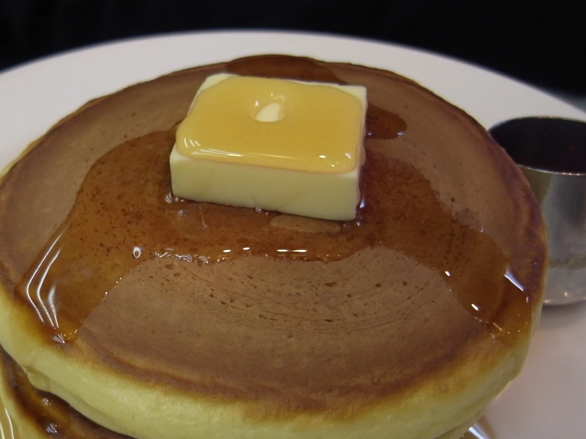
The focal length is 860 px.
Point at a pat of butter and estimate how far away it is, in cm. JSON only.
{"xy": [271, 145], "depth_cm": 19.1}
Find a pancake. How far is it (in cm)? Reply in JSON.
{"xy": [262, 283], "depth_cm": 18.3}
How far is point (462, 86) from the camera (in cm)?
28.2
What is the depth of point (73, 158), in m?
0.218
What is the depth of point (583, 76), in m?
0.301
